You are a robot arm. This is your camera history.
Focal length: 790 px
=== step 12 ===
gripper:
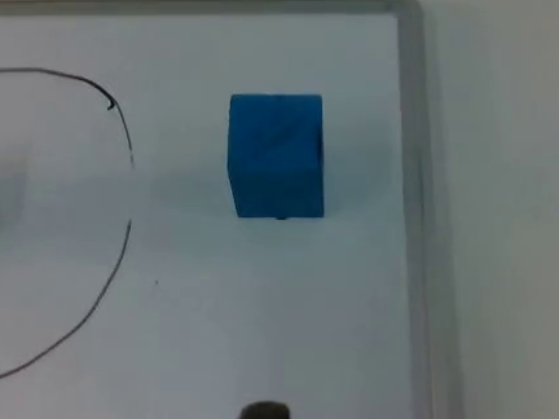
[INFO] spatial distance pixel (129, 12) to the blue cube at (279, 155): 0.19m
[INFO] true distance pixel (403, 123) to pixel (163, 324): 0.18m
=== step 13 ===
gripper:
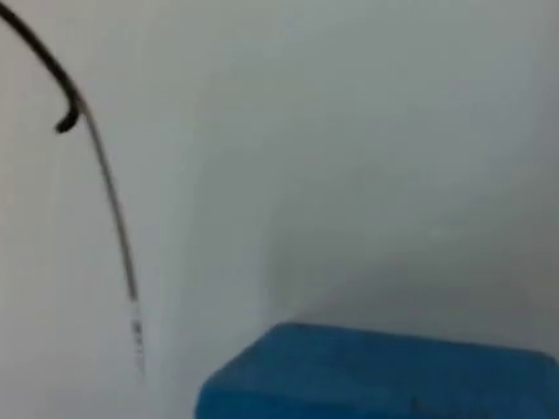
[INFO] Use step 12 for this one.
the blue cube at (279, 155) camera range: 0.40m
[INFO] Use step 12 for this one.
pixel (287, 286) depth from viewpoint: 0.42m
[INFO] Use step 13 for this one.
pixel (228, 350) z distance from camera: 0.15m
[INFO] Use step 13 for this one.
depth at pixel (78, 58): 0.16m
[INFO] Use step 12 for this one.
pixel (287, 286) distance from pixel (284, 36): 0.18m
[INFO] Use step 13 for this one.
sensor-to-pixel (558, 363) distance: 0.13m
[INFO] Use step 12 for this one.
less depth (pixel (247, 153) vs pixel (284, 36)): pixel (247, 153)
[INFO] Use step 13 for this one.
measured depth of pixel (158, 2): 0.15m
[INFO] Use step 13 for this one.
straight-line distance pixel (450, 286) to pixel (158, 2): 0.08m
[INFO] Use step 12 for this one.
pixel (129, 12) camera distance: 0.53m
